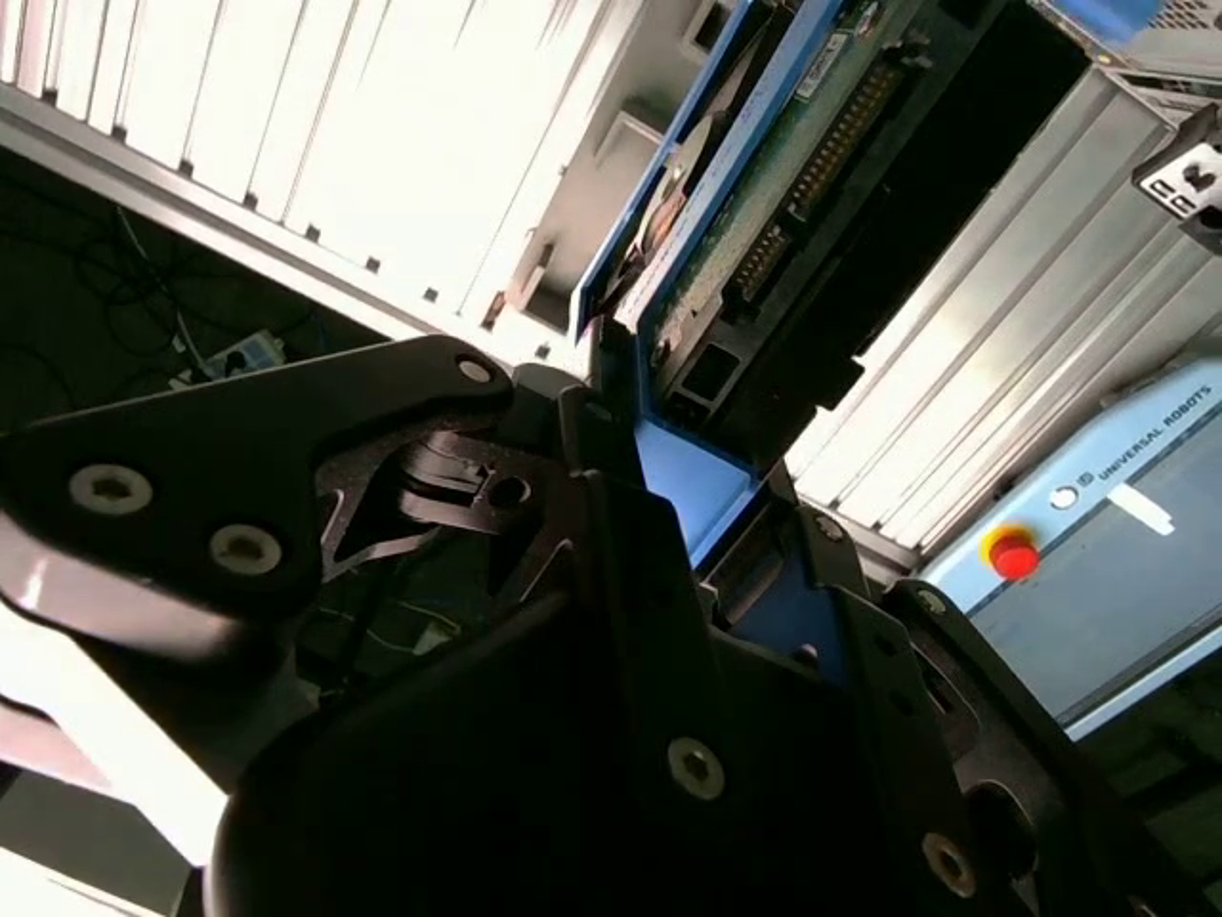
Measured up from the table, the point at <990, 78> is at 34.5 centimetres.
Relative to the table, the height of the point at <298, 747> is 42.5 centimetres.
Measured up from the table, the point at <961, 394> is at 0.0 centimetres.
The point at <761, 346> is 34.3 centimetres above the table.
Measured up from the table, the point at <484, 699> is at 41.5 centimetres.
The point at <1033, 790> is 40.0 centimetres above the table.
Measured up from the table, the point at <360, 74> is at 0.0 centimetres.
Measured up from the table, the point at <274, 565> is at 41.1 centimetres.
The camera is 46.4 centimetres above the table.
